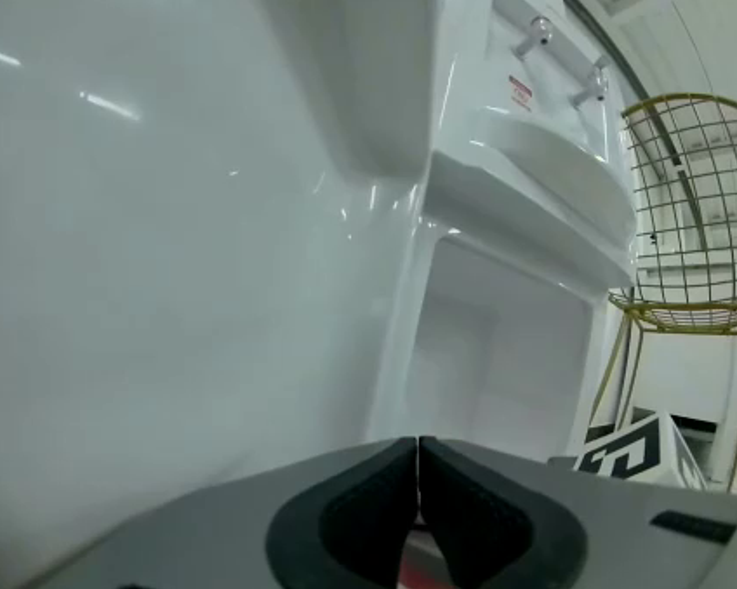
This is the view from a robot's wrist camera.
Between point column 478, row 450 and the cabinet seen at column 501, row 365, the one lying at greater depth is the cabinet seen at column 501, row 365.
